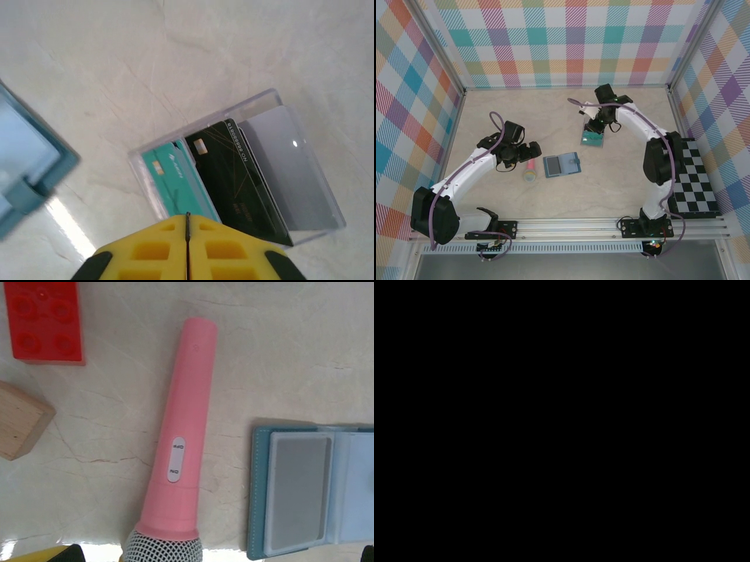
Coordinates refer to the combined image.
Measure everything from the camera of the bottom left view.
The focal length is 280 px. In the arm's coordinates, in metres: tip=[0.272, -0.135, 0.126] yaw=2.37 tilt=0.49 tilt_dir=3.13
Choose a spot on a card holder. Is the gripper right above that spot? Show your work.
Card holder: at (364, 486)
Where the gripper would land: (175, 501)
Error right in the picture ≈ 0.166 m
Error up in the picture ≈ -0.010 m (measured parallel to the ground, though from here the point appears above the landing spot)
Picture right, in the arm's axes = (cos(yaw), sin(yaw)) = (cos(2.37), sin(2.37)) = (-0.717, 0.697)
Picture up, in the arm's axes = (-sin(yaw), cos(yaw)) = (-0.697, -0.717)
Move = error right × picture right + error up × picture up = 0.166 × (-0.717, 0.697) + (-0.010) × (-0.697, -0.717) = (-0.112, 0.123) m
New position = tip + move = (0.272, -0.135) + (-0.112, 0.123) = (0.160, -0.012) m
Distance to move = √((-0.112)² + 0.123²) = 0.166 m
Lined up (within 0.02 m)? 0.166 ≥ 0.02, so no
